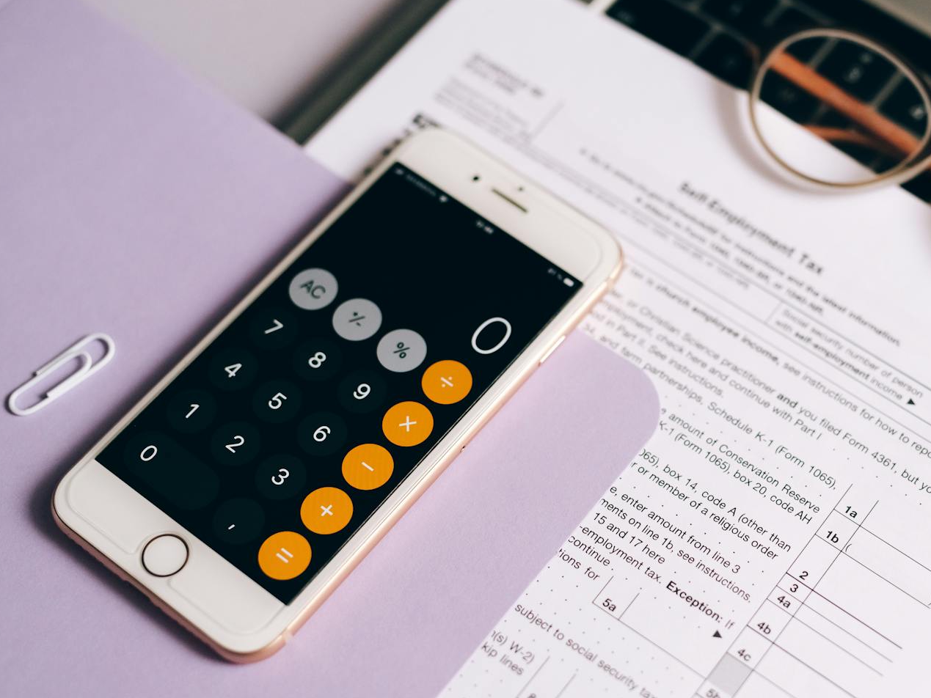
Q1. Looking at this picture, how long is the smartphone? Round it.
A1. 12 cm

Q2. Is the smartphone more than 4 cm in width? Return a boolean.
A2. True

